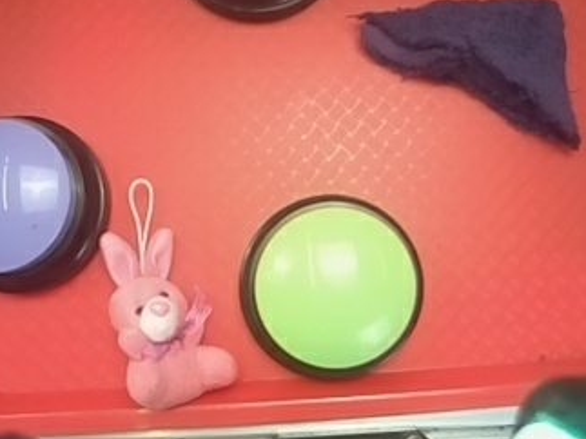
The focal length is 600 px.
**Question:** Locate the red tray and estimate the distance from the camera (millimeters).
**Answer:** (78, 15), 320 mm

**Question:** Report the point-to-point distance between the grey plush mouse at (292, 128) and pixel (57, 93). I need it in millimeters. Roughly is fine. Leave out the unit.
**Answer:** not in the image

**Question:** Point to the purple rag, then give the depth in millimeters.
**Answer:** (483, 57), 300 mm

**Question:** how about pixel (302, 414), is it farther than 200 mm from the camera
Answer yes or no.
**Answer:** yes

